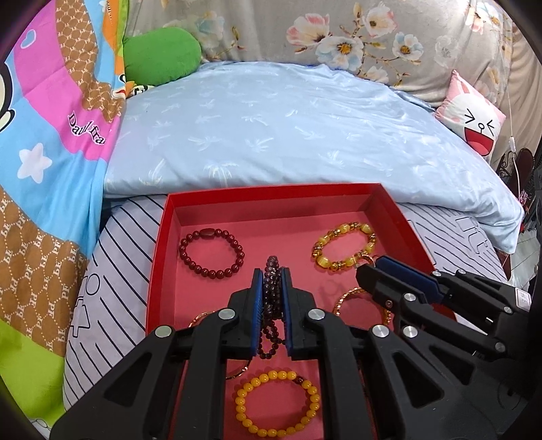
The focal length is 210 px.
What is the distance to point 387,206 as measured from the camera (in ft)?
0.699

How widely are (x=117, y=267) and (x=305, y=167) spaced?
251 mm

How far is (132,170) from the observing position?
226 mm

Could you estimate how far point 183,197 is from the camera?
0.191m

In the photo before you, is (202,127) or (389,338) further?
(202,127)

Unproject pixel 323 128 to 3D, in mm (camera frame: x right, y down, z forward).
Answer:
(93, -162, 334)

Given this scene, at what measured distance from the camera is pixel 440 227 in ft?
0.811

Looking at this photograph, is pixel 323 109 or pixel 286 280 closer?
pixel 286 280

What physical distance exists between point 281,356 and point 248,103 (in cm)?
43.5

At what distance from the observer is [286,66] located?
67.8 centimetres

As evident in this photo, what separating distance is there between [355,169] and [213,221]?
19.6 cm

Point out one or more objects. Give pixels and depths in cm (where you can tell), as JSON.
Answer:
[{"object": "dark purple bead bracelet", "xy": [272, 290]}, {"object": "red tray", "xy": [274, 194], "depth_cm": 21.0}, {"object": "floral pillow", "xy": [355, 34]}, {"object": "light blue quilt", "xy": [288, 125], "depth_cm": 32.5}, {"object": "cartoon blanket", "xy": [50, 135]}, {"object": "dark red bracelet", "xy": [211, 250]}]

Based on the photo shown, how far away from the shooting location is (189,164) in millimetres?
234

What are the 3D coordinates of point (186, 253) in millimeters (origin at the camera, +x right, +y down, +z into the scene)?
(-84, 34, 195)

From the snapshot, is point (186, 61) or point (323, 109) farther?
point (186, 61)

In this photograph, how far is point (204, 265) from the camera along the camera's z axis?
7.56 inches

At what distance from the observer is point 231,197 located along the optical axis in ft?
0.665

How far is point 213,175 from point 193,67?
702 millimetres
